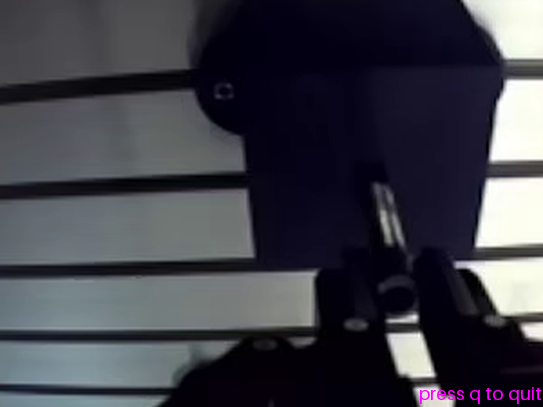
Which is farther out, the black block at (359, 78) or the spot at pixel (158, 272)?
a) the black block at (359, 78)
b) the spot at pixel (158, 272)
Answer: b)
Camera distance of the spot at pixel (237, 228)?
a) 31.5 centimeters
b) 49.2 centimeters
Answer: a)
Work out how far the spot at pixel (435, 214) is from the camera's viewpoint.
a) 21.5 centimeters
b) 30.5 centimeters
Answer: a)
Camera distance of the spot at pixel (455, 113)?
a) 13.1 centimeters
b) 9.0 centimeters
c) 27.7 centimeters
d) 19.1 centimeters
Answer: d)
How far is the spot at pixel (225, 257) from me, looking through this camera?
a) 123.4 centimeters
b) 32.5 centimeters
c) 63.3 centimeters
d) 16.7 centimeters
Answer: b)
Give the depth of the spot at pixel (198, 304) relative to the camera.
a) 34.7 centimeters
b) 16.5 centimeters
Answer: a)
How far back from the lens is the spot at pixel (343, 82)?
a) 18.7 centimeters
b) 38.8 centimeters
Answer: a)
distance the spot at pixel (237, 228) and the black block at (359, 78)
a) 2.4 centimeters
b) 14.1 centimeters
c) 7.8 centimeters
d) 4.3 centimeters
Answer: b)
